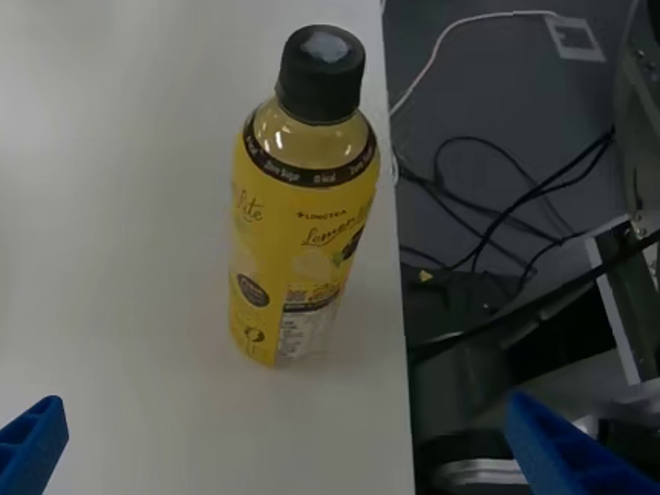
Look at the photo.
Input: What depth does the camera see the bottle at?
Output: The depth is 23.1 centimeters.
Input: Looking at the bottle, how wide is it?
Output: 5.9 centimeters wide.
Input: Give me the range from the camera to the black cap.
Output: 20.7 centimeters from the camera.
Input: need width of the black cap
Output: Close to 2.9 centimeters.
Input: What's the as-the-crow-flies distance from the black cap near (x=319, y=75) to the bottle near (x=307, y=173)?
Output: Estimated: 4.0 centimeters.
